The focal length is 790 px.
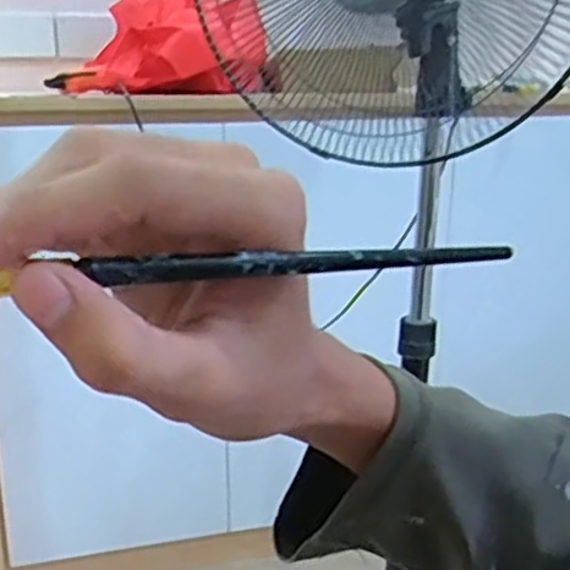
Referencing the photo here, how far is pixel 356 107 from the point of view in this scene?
4.548 ft

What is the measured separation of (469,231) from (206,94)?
63.6 centimetres

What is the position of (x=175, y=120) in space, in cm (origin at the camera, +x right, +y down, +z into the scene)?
(-16.1, -24.0, 117.9)

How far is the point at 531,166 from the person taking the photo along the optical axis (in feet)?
4.777

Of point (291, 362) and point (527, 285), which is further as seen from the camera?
point (527, 285)

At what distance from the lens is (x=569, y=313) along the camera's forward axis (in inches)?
70.36

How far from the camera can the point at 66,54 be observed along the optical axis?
4.754 ft

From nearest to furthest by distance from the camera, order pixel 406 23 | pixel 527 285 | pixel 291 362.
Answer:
pixel 291 362, pixel 406 23, pixel 527 285

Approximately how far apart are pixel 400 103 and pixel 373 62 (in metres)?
0.096

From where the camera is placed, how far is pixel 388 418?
0.913ft

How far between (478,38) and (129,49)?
20.04 inches

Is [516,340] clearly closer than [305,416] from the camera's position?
No

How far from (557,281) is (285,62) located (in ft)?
2.551

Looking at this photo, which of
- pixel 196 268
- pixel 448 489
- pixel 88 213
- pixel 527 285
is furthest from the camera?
pixel 527 285

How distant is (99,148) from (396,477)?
16.9 centimetres

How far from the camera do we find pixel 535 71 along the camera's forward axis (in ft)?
4.008

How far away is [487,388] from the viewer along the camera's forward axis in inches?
74.40

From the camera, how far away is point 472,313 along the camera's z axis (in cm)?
179.0

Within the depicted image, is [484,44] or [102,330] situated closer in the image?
[102,330]

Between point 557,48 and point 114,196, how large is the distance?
108.8 cm

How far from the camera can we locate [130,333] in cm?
18.6

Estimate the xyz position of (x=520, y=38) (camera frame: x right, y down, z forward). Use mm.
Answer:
(322, -336, 1143)

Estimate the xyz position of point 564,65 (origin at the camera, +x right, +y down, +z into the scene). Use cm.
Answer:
(39.8, -31.1, 119.2)
